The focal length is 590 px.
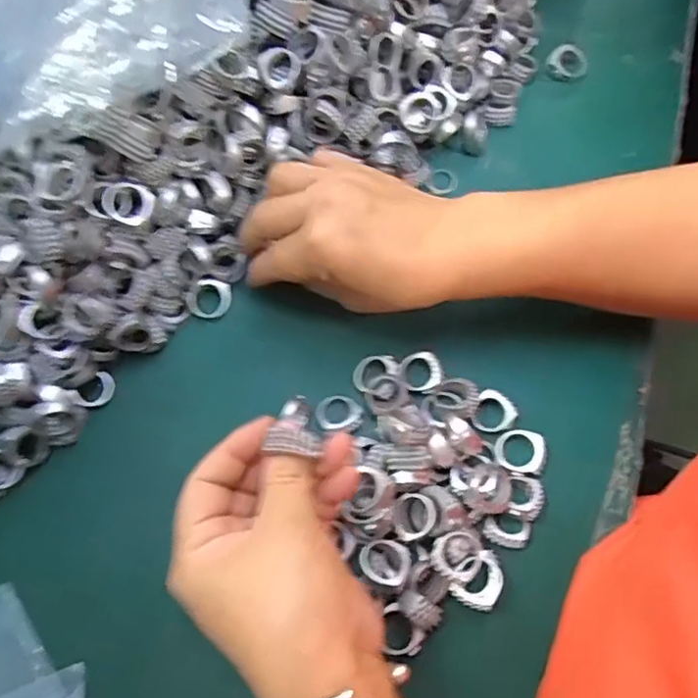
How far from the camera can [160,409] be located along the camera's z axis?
0.34 meters

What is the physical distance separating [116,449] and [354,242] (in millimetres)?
179

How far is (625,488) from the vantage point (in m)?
0.32

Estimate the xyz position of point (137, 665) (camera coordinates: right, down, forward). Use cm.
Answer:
(-10.6, 15.9, 28.9)

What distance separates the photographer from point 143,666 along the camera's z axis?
0.948 feet

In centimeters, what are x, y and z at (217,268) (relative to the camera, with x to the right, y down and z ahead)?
(-8.1, -5.0, 36.1)

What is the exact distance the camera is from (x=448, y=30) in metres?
0.39

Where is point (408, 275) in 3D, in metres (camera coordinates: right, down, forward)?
(0.030, -0.037, 0.299)

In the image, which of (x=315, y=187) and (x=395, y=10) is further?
(x=395, y=10)

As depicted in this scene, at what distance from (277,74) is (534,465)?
26.5 centimetres

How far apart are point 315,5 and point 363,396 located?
22.1 cm

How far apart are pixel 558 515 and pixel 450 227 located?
0.529 ft

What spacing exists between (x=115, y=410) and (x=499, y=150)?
11.97 inches

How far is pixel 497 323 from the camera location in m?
0.36

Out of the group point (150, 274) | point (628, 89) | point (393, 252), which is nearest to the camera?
point (393, 252)

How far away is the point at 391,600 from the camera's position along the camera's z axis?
288mm

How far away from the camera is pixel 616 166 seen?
0.41 meters

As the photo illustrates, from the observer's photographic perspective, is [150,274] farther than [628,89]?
No

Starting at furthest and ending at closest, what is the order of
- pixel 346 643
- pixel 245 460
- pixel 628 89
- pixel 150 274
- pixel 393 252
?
pixel 628 89 > pixel 150 274 > pixel 393 252 > pixel 245 460 > pixel 346 643

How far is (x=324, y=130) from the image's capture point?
1.196 ft

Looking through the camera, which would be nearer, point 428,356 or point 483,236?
point 483,236

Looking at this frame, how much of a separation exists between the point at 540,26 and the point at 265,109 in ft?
0.72

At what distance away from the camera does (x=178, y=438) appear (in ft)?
1.10
